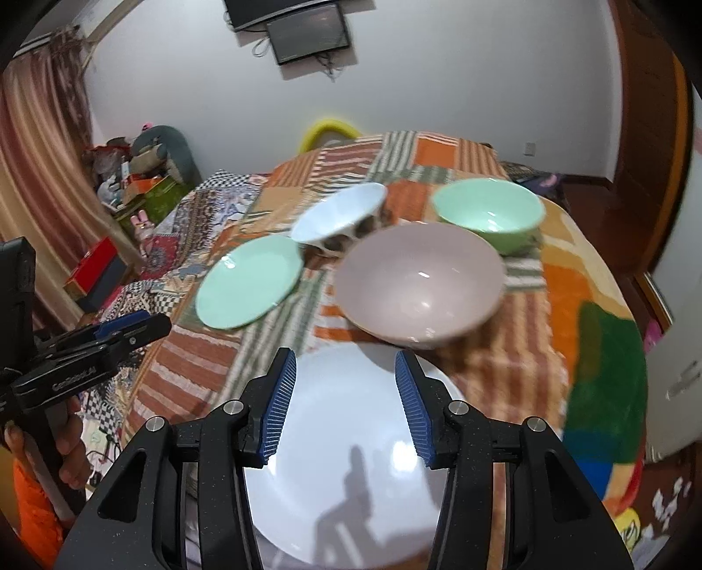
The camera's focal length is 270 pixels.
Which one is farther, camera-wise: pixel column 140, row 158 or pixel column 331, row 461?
pixel column 140, row 158
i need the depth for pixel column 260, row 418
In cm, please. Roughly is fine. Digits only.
7
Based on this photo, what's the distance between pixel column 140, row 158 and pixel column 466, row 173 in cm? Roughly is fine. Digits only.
186
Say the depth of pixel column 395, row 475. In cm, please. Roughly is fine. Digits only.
17
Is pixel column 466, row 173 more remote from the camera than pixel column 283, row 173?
no
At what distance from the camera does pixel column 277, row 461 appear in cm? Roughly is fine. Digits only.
19
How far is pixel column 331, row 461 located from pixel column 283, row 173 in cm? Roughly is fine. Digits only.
82
